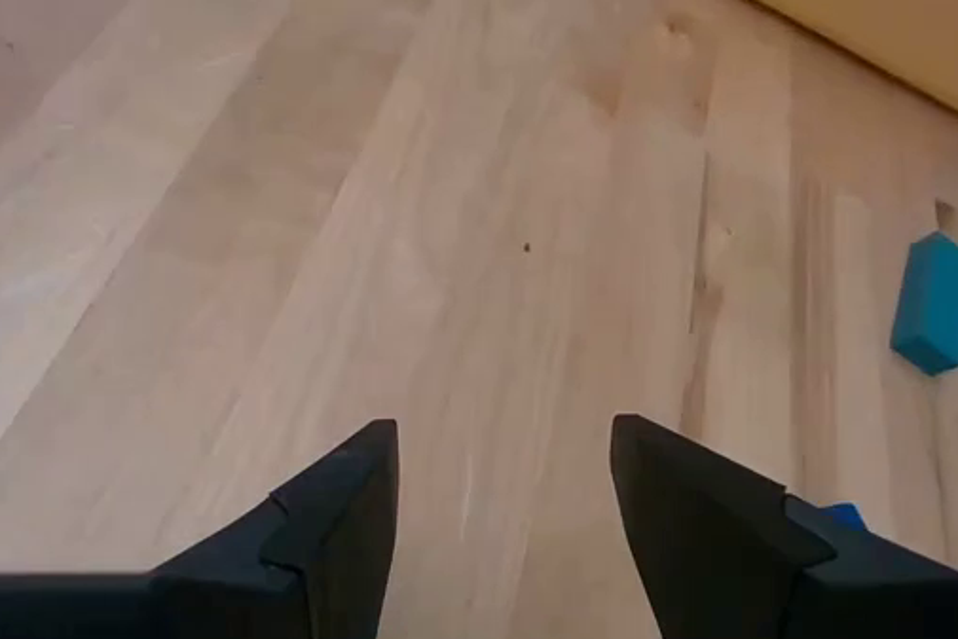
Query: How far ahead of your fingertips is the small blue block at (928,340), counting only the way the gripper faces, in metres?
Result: 0.145
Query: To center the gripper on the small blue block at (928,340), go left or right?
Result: right
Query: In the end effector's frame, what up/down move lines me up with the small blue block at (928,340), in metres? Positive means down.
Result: 0.028
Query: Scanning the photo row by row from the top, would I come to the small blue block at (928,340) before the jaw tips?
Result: yes
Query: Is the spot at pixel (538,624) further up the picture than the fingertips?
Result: no
